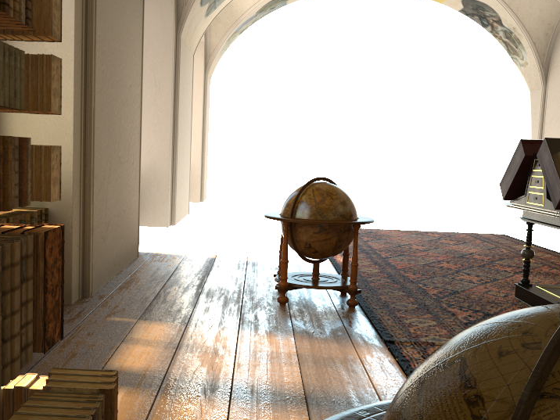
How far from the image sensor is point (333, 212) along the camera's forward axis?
25.4 ft

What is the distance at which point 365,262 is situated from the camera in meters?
11.2

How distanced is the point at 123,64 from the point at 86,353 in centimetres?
481

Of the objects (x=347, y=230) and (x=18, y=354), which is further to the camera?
(x=347, y=230)

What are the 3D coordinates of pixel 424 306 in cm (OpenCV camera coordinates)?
(164, 111, 796)

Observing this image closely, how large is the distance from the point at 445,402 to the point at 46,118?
21.4ft

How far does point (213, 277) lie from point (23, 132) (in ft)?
10.9

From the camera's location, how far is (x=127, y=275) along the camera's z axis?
913 cm

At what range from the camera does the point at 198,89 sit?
22.7 meters

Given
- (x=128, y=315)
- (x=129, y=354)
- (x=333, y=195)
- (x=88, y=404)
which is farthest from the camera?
(x=333, y=195)

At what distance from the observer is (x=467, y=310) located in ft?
25.9

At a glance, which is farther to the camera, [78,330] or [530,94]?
[530,94]

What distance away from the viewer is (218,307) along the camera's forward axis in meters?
7.49

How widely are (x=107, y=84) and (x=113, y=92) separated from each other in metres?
0.36

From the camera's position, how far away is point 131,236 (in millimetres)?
10225

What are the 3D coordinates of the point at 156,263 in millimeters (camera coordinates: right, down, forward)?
(-1830, 801, 10189)

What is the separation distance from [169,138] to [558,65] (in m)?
13.8

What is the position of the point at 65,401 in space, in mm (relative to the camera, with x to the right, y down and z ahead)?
(-942, 841, 2969)

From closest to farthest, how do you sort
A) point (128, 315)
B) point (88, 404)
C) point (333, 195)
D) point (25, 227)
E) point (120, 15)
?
1. point (88, 404)
2. point (25, 227)
3. point (128, 315)
4. point (333, 195)
5. point (120, 15)

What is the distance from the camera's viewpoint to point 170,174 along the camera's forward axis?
1526 cm

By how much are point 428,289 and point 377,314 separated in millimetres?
1817

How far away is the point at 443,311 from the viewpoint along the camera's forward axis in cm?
776

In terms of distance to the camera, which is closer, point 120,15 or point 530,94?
point 120,15
